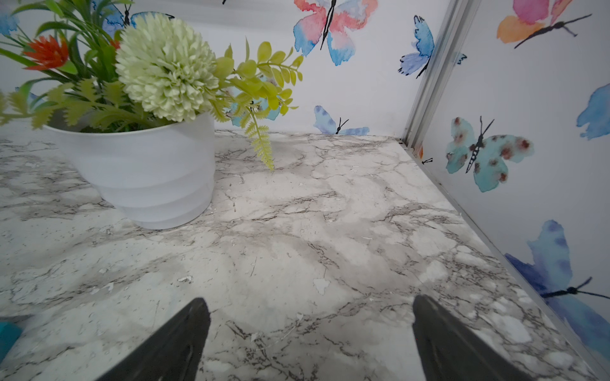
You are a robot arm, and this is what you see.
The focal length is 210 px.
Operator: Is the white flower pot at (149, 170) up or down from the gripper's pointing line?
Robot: You'd move up.
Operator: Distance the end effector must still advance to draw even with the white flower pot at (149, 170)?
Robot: 100 millimeters.
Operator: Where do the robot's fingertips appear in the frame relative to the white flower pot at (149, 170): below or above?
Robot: The robot's fingertips appear below the white flower pot at (149, 170) in the frame.
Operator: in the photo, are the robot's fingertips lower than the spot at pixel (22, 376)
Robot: No.
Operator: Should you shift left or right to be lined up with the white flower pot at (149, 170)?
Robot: I'd say left.
